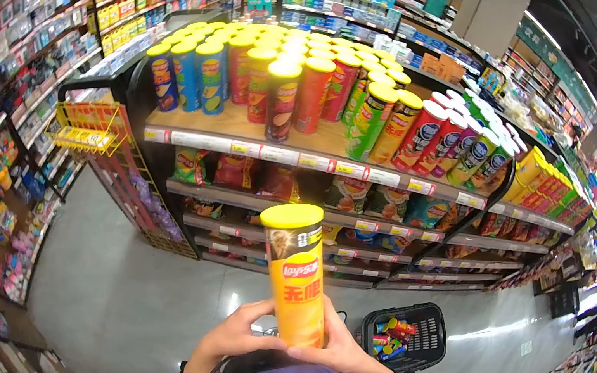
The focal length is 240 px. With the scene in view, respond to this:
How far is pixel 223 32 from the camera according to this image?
0.582m

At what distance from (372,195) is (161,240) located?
122.7cm

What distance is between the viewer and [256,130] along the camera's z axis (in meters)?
0.628

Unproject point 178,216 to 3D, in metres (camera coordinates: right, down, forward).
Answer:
(-0.575, 0.141, 1.031)

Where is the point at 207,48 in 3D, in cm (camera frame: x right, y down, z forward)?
(-22.4, -33.9, 48.7)

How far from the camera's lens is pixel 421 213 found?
80.7cm

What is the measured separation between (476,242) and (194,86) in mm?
1387

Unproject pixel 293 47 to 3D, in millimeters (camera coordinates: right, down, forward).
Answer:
(-15, -363, 550)

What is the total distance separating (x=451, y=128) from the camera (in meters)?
0.496

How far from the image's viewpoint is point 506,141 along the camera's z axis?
532 millimetres

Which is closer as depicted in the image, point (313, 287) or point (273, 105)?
point (313, 287)

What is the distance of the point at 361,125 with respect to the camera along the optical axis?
1.775ft

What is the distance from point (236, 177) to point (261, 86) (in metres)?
0.360

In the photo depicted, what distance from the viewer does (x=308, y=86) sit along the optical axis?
536 millimetres

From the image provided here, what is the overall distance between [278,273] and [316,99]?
0.433 meters

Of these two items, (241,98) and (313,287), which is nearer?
(313,287)

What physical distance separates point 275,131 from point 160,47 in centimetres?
41.6

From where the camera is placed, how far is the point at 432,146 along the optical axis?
0.563 metres

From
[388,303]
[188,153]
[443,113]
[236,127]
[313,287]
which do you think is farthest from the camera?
[388,303]

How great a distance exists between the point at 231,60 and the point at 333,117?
1.128ft

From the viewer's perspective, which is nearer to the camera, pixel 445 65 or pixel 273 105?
pixel 273 105

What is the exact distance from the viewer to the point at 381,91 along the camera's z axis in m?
0.477

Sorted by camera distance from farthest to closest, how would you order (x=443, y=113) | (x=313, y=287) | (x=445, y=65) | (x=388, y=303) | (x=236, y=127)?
(x=388, y=303) → (x=445, y=65) → (x=236, y=127) → (x=443, y=113) → (x=313, y=287)
